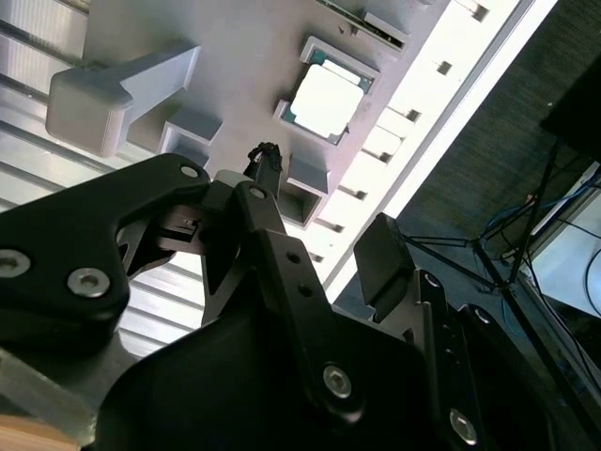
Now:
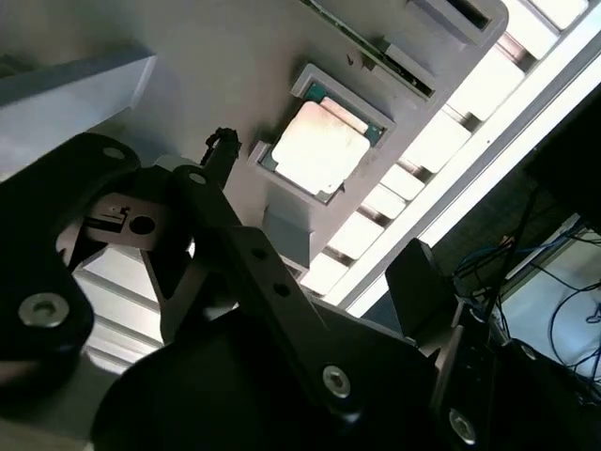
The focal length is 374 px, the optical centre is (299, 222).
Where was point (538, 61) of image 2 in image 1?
[489, 11]
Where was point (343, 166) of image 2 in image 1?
[345, 112]
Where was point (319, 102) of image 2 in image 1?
[321, 64]
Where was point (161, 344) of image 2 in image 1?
hidden
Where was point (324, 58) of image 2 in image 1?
[322, 31]
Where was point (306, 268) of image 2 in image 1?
[325, 193]
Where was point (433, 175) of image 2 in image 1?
[419, 114]
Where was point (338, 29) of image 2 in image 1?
[328, 7]
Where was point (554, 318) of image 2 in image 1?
[588, 270]
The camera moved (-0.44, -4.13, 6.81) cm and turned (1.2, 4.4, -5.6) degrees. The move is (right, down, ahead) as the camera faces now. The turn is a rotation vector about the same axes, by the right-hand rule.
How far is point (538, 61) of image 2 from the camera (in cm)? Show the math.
Match in image 1: (489, 11)
Lens distortion: small
Corrected for the turn = (489, 11) rotated by (-1.2, -4.4, 5.6) degrees = (470, 46)
Parallax in x = 470 − 538 = -68 px
Pixels from centre = 470 − 299 = 171 px
Depth = (focal length × move right − pixels from centre × move ahead) / parallax = (374 × (-0.44) − 171 × 6.81) / (-68) = (-164.56 − 1164.51) / (-68) = -1329.07 / (-68) = 19.5 cm
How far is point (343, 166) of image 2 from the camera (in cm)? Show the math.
Match in image 1: (345, 112)
Lens distortion: small
Corrected for the turn = (345, 112) rotated by (-1.2, -4.4, 5.6) degrees = (326, 125)
Parallax in y = 125 − 166 = -41 px
Pixels from centre = 125 − 222 = -97 px
Depth = (focal length × move down − pixels from centre × move ahead) / parallax = (374 × (-4.13) − (-97) × 6.81) / (-41) = (-1544.62 − (-660.57)) / (-41) = -884.05 / (-41) = 21.6 cm
